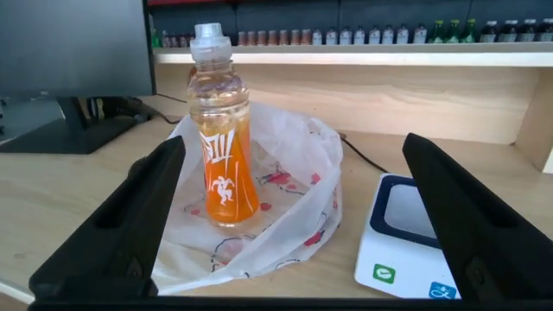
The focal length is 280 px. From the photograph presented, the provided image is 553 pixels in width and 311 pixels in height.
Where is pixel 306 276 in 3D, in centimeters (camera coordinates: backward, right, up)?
(-29.2, 3.3, -12.3)

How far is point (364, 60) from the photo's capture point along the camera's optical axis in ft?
1.520

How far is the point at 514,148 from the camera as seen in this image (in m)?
0.513

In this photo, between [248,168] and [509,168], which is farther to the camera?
[509,168]

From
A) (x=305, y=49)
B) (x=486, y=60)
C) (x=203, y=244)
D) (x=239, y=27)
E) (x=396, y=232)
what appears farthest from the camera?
(x=239, y=27)

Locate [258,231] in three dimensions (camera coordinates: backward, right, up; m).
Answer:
(-0.349, -0.019, -0.092)

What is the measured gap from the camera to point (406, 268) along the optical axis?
248 millimetres

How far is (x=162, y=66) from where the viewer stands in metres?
0.708

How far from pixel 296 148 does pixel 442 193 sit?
37.5cm

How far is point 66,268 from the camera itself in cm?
6.2

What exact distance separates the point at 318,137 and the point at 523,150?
0.364m

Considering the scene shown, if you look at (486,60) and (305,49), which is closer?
(486,60)

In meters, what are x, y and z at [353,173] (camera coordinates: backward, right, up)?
(-0.468, 0.130, -0.028)

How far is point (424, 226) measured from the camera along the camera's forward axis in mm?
266

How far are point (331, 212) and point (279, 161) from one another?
0.529 feet

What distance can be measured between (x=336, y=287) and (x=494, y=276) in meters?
0.232

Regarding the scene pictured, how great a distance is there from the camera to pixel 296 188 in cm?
43.4

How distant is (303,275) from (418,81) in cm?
43.5

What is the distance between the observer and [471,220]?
0.078m

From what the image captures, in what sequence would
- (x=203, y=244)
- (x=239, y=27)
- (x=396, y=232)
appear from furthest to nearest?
(x=239, y=27) → (x=203, y=244) → (x=396, y=232)

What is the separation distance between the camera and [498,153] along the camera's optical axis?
503 millimetres

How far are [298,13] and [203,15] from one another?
2.076 ft
